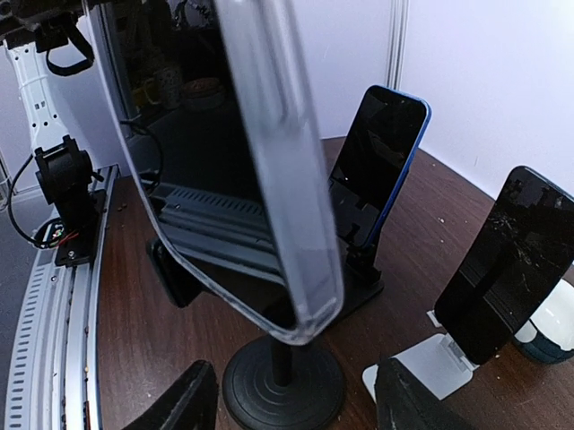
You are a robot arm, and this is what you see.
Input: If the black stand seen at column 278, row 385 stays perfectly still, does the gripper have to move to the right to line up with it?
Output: no
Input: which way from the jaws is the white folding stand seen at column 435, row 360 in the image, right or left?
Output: right
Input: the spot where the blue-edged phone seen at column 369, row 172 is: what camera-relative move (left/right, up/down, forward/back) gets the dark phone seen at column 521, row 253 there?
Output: left 8.3 cm, up 6.3 cm, forward 10.3 cm
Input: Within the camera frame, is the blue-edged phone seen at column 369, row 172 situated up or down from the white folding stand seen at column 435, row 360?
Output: up
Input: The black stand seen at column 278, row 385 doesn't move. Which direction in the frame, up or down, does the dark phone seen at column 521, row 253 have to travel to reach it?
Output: down
